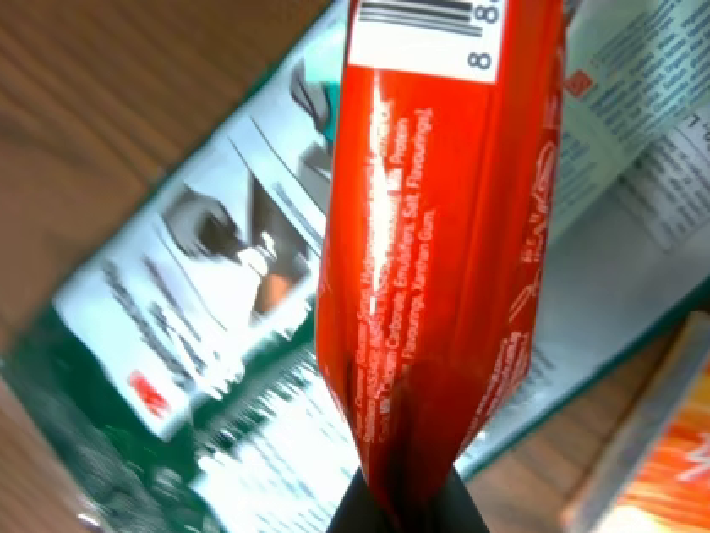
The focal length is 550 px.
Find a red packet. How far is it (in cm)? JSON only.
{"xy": [452, 98], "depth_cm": 6.1}
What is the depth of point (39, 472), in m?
0.199
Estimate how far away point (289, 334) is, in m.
0.165
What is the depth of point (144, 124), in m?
0.182
